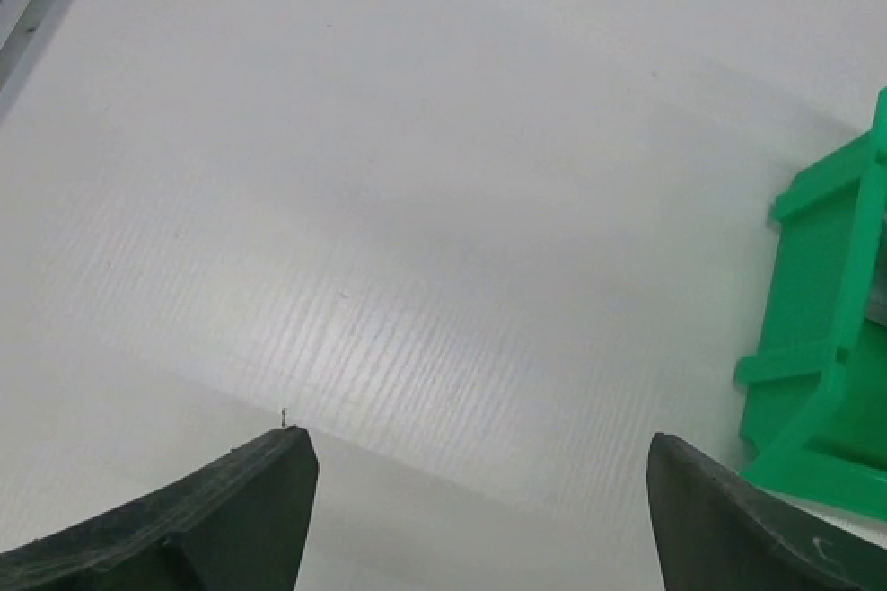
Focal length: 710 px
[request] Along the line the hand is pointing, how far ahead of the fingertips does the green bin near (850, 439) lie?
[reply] 11.7 cm.
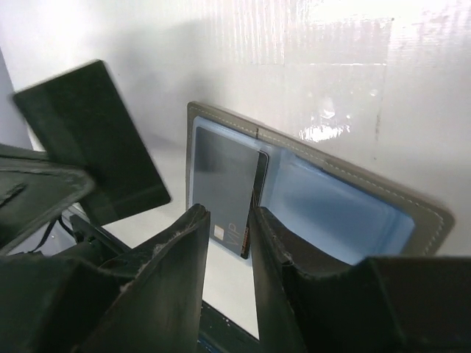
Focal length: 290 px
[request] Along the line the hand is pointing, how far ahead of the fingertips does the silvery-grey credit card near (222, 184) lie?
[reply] 3.9 cm.
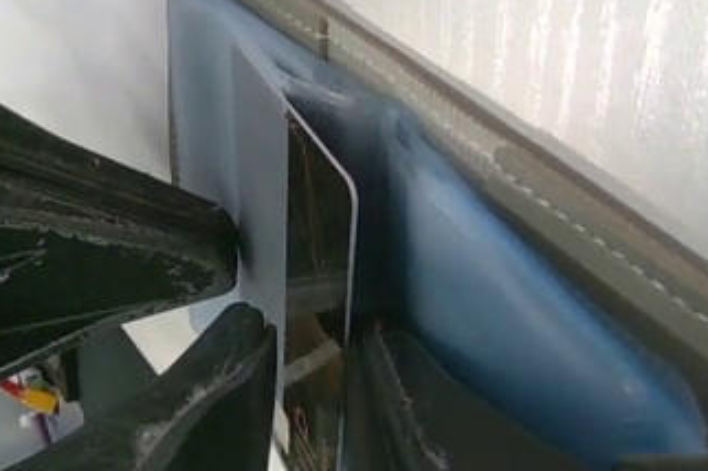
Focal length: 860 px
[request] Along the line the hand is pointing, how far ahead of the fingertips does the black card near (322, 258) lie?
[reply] 0.9 cm.
